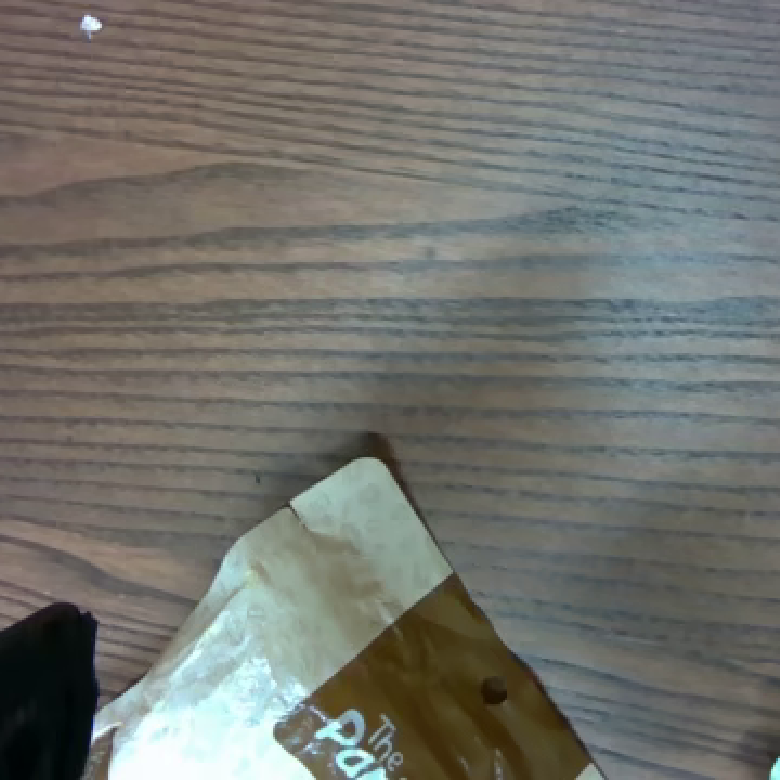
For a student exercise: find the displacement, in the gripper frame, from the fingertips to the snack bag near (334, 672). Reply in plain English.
You'd move 0.035 meters to the left, 0.073 meters down and 0.064 meters forward.

